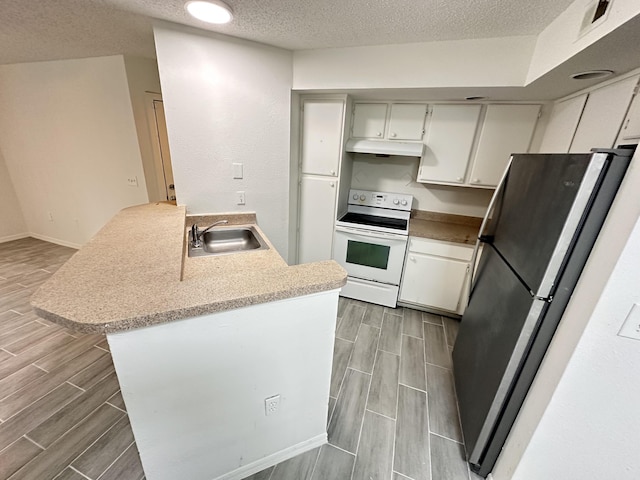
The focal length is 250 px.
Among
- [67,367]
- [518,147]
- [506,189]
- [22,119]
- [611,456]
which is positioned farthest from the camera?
[22,119]

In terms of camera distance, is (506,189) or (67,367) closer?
(506,189)

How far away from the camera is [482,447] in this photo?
1.23 metres

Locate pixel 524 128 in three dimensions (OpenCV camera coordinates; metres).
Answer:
(1.74, -0.95, 2.14)

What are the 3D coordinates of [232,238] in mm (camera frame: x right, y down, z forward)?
(-750, -13, 2158)

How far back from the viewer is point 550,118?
2.06 m

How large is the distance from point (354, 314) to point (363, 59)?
2.24 m

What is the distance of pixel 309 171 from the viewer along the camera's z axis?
8.44ft

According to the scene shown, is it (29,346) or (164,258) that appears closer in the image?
(164,258)

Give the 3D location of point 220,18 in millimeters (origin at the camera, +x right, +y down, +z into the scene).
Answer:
(-615, -1370, 1557)

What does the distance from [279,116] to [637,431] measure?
8.67ft

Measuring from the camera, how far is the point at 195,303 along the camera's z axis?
32.5 inches

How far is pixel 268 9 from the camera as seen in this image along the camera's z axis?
4.78 ft

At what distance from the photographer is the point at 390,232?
2.40 meters

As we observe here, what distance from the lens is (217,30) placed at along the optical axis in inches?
69.9

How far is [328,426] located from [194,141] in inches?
86.3

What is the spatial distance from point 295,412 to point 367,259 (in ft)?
5.32

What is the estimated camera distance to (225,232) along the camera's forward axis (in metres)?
2.13

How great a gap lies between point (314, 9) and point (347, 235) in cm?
175

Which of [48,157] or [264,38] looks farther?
[48,157]

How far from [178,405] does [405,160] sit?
278 cm

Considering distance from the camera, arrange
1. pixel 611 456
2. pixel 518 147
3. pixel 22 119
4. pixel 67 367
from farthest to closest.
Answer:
pixel 22 119
pixel 518 147
pixel 67 367
pixel 611 456

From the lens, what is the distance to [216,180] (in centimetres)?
213
